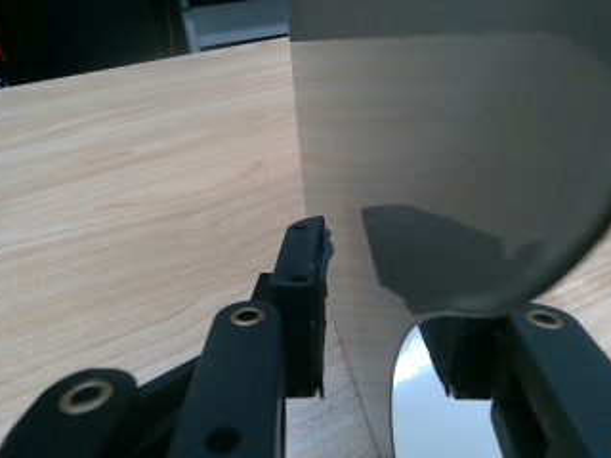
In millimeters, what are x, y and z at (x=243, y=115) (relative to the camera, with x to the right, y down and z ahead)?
(-47, -87, 319)

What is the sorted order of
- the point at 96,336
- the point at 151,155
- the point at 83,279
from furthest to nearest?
the point at 151,155 → the point at 83,279 → the point at 96,336

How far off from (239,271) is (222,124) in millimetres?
153

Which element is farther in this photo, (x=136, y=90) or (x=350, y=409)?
(x=136, y=90)

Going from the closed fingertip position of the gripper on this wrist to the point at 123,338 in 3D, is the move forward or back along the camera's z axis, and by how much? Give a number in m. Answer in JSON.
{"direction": "forward", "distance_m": 0.060}

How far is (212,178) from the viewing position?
10.12 inches

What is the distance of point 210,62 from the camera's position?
41.4cm

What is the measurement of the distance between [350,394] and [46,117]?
32.3 centimetres

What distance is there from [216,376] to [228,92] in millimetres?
328

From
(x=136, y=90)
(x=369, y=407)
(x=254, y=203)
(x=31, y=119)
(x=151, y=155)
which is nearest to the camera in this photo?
(x=369, y=407)

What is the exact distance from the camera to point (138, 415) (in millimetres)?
60

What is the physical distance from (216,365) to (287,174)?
0.201m

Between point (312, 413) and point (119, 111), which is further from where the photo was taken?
point (119, 111)

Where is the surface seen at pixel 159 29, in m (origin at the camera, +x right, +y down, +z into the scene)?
(-0.499, -0.686, 1.451)

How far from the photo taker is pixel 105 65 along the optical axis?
1.504m

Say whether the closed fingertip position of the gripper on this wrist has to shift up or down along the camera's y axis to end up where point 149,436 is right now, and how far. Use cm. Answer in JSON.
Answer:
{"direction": "down", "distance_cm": 2.2}

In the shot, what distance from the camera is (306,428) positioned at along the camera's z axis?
0.457 ft

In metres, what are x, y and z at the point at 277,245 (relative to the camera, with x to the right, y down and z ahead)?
(-0.013, 0.008, 0.209)

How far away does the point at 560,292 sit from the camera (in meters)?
0.174

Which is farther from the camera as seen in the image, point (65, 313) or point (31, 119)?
point (31, 119)

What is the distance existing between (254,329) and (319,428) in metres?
0.086

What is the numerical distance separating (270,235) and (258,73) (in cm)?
22.4

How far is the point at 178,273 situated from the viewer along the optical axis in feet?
0.649

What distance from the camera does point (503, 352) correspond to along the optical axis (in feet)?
0.230

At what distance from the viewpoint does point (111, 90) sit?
14.55 inches

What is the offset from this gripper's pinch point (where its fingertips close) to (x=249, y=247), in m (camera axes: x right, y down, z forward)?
(-0.044, 0.001, 0.096)

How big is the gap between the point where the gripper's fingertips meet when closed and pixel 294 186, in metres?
0.140
